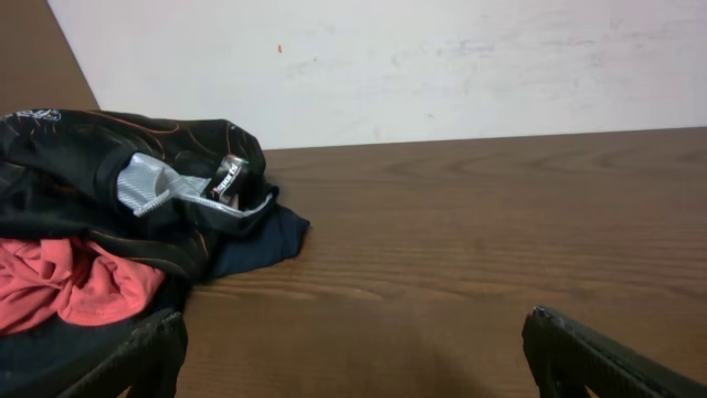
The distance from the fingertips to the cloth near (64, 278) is 12 inches.
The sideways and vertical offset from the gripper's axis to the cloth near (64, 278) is 9 inches left and 4 inches down.
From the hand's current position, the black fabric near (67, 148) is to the left.
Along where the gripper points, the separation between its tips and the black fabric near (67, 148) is 8 inches.
